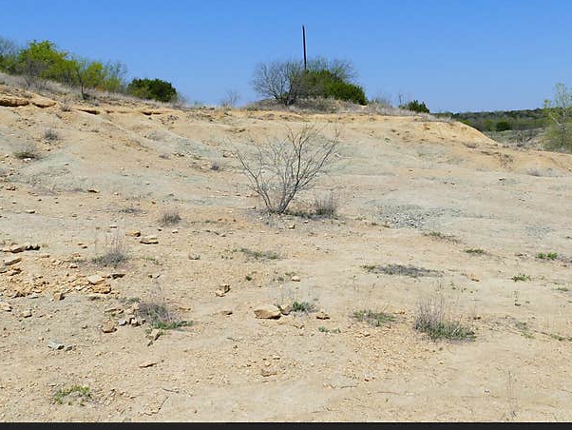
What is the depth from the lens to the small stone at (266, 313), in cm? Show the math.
Opposite edges: (253, 311), (282, 311)
Real size across the view: about 28.7 cm
Size in the image = 282 - 253 = 29 px
Focal length: about 560 px
Depth = focal length * real size / size in the image = 560 * 28.7 / 29 = 554.2 cm
